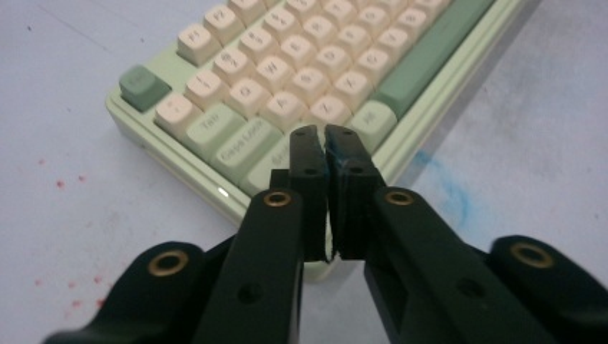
As far as I can tell, the long green space bar at (429, 55) is 15.5cm from the camera.
Of the spot at (65, 307) and the spot at (428, 15), the one farther from the camera is the spot at (428, 15).
The spot at (370, 307) is at a depth of 12.8cm.
Measured from the camera, the spot at (369, 109) is 14.1cm away.
